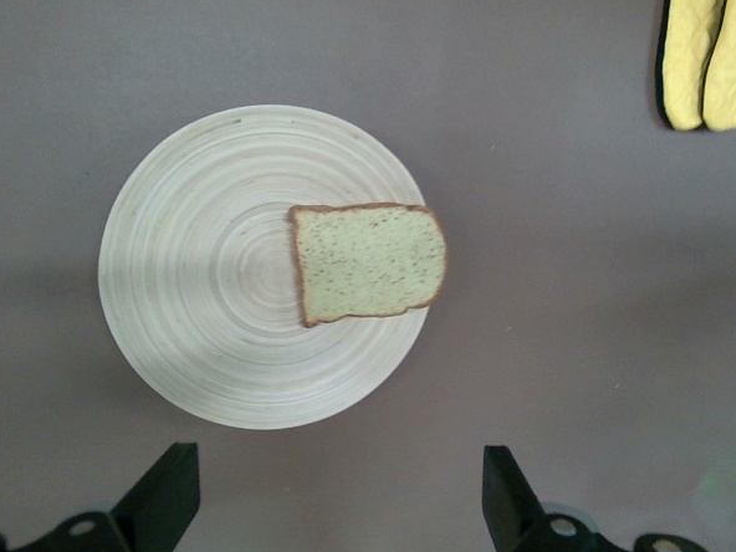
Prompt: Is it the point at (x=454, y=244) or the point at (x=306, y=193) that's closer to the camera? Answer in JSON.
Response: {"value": "point at (x=306, y=193)"}

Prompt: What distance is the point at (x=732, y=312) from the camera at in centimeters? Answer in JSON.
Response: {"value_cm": 69.6}

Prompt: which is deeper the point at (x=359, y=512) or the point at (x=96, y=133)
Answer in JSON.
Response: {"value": "point at (x=359, y=512)"}

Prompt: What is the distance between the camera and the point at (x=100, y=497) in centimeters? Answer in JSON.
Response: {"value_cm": 45.9}

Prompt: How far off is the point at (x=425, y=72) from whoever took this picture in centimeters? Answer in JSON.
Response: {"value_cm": 47.4}

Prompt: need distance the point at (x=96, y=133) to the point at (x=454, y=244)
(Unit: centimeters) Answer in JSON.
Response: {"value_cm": 35.4}

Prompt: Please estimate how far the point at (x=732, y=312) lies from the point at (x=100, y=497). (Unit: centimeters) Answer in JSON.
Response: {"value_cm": 84.0}

